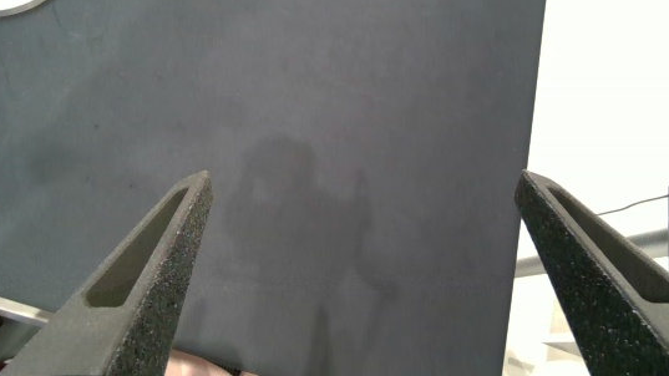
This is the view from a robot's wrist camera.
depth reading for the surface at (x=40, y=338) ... 7 cm
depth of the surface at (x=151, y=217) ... 10 cm
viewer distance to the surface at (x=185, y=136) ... 35 cm
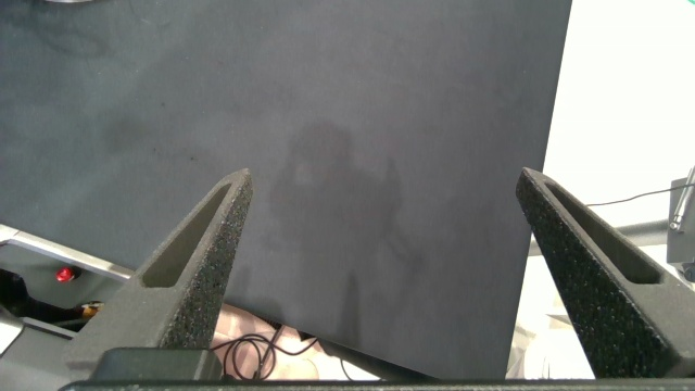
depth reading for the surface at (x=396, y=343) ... 34 cm
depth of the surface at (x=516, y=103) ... 44 cm
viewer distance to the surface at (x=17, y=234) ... 28 cm
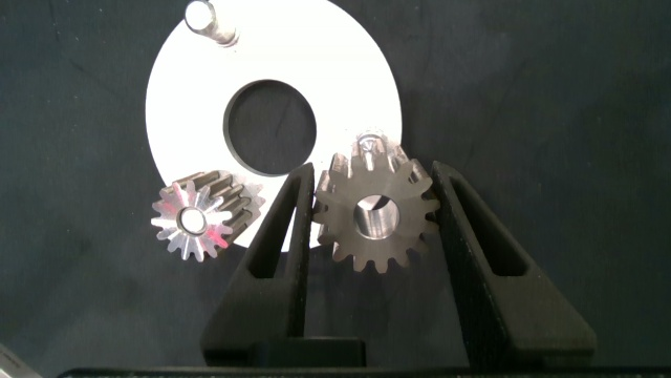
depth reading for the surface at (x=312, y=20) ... 16 cm
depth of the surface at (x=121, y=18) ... 18 cm
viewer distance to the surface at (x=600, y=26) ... 16 cm
